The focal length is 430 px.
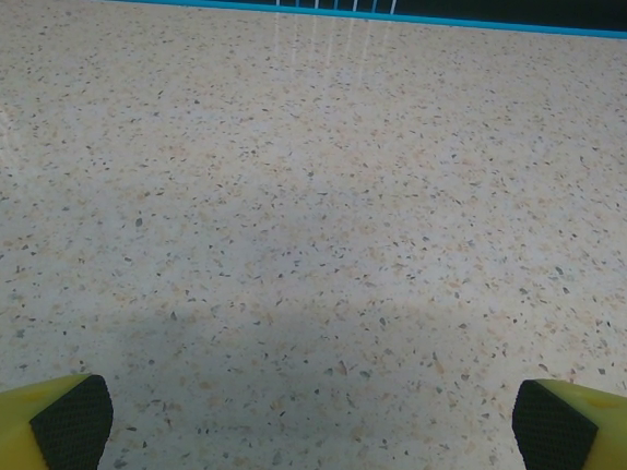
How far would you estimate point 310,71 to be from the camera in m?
0.315

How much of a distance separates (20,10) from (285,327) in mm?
351

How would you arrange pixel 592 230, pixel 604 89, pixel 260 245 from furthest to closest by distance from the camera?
pixel 604 89 → pixel 592 230 → pixel 260 245

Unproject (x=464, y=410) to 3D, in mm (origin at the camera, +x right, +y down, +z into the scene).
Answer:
(59, 69, 165)

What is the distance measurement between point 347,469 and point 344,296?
7.2 centimetres

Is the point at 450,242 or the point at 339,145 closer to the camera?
the point at 450,242

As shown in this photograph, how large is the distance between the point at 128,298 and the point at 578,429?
16.8 centimetres

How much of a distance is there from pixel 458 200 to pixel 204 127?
0.157 metres

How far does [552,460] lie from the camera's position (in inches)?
3.14

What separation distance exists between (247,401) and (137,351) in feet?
0.162

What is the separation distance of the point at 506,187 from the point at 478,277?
0.242 ft

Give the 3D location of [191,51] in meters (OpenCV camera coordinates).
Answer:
(-0.091, -0.138, 0.318)

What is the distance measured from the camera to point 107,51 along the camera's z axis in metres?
0.308

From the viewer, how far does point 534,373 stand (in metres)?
0.177

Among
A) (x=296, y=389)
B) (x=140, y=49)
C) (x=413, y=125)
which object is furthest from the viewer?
(x=140, y=49)

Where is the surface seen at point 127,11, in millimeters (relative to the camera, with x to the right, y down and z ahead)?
(-155, -186, 352)

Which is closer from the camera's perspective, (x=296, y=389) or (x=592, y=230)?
(x=296, y=389)

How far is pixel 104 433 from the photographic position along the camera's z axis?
90 mm

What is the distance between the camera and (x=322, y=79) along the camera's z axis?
0.309m

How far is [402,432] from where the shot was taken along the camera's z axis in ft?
0.516

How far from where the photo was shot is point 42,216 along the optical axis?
0.677 ft

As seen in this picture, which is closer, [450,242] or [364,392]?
[364,392]

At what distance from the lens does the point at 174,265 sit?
195 millimetres
